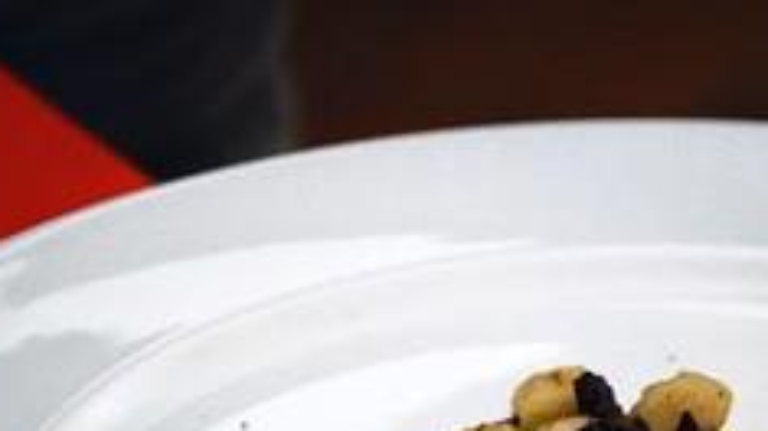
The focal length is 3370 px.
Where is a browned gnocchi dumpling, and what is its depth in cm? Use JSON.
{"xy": [684, 406], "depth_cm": 57.6}
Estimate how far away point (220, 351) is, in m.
0.612
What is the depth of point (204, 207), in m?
0.640
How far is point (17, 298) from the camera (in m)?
0.607
